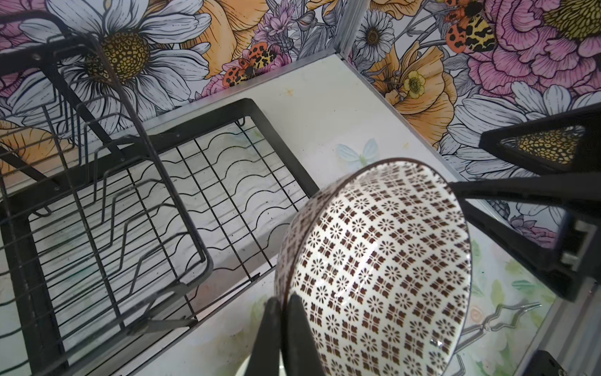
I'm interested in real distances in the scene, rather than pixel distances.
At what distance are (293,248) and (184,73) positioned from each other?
0.499 metres

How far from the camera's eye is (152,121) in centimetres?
48.7

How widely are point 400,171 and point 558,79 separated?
51.2 cm

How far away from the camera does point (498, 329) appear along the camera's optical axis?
44.6 cm

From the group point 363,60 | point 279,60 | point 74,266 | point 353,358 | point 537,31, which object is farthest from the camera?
point 363,60

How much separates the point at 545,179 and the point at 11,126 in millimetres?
629

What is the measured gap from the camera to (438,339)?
0.475 ft

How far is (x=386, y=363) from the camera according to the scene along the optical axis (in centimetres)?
14.1

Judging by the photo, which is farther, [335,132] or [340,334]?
[335,132]

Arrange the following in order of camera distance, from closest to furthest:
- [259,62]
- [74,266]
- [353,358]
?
[353,358]
[74,266]
[259,62]

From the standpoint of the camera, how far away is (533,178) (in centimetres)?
14.0

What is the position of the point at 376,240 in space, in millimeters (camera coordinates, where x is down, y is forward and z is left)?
(31, 159, -48)

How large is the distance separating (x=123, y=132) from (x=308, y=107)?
16.04 inches

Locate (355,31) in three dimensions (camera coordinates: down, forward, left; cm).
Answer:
(-41.8, 66.6, -15.3)

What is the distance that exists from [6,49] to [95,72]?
0.097 metres

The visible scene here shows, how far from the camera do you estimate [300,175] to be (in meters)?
0.424

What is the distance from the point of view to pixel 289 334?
0.252ft

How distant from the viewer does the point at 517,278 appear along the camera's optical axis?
49.8cm

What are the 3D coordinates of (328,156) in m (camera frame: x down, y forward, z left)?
(-0.067, 0.524, -0.060)

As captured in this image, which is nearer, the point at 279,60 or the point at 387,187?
the point at 387,187

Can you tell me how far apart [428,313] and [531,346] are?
0.475 meters

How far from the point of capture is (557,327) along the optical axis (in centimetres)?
47.5

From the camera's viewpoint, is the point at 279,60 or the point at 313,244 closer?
the point at 313,244
